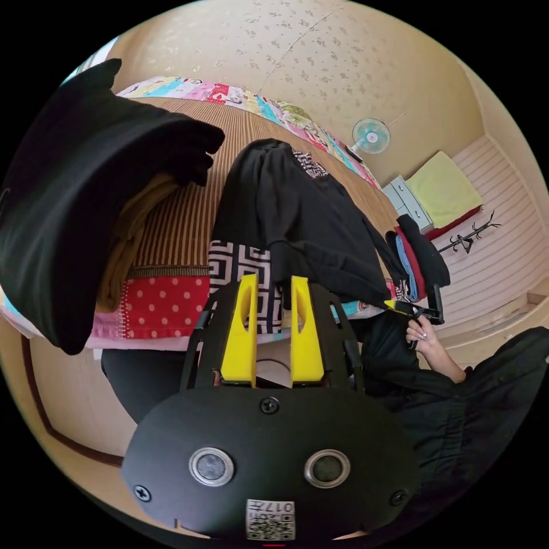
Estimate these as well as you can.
Is it pixel (376, 237) or pixel (154, 398) that's closer to the camera? Answer in JSON. Answer: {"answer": "pixel (154, 398)"}
Is it pixel (182, 219) or pixel (154, 284) that's closer to the camera? Answer in JSON. Answer: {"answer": "pixel (154, 284)"}
Is it pixel (226, 318) or pixel (380, 368) that's closer to the camera? Answer in JSON. Answer: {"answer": "pixel (226, 318)"}
For this image, determine the depth of pixel (377, 190). [mm] No need to be exact. Answer in JSON. Answer: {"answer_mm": 1065}
Could you work out the distance between pixel (380, 368) and pixel (154, 398), in mm? No need to be exact. Answer in JSON. Answer: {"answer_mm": 547}
How far is it from pixel (182, 219) over to pixel (377, 190), in mm? No need to be exact. Answer in JSON. Answer: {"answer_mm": 1454}
Estimate the true distance between pixel (154, 284) and pixel (226, 318). [mm] No need to be exact. Answer in JSON. Answer: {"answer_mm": 148}
